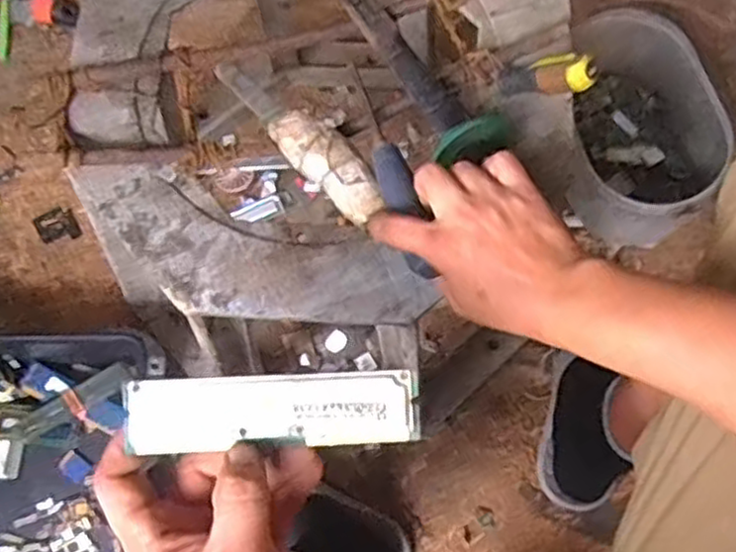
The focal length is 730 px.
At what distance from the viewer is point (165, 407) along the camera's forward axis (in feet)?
1.072

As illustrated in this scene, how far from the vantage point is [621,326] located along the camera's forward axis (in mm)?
382

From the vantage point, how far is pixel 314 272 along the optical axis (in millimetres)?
523

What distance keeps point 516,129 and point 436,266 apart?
6.65 inches

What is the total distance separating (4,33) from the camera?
101.2 cm

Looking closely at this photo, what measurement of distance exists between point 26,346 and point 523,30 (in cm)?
60.7

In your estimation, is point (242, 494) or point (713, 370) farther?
point (713, 370)

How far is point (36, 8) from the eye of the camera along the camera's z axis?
39.87 inches

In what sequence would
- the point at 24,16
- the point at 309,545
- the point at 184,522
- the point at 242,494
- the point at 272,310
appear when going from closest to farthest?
the point at 242,494 < the point at 184,522 < the point at 272,310 < the point at 309,545 < the point at 24,16

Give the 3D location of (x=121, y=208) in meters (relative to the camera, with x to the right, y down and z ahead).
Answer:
(-0.184, -0.050, 0.543)

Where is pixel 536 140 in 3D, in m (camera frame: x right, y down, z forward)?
(0.128, -0.102, 0.553)

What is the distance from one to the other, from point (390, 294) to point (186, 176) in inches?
7.06

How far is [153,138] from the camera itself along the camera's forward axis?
1.869 ft

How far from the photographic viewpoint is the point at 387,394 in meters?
0.327

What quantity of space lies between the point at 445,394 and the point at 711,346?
19.85 inches

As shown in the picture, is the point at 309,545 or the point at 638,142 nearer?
the point at 309,545

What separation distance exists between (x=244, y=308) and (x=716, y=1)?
31.83 inches

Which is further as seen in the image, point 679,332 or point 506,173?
point 506,173

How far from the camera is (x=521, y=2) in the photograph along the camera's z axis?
58.3 centimetres

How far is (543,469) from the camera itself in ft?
2.642

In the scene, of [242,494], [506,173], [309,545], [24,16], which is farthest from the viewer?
[24,16]

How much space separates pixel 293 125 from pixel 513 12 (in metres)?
0.200

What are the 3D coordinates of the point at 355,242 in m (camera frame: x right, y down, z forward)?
(-0.009, -0.024, 0.529)
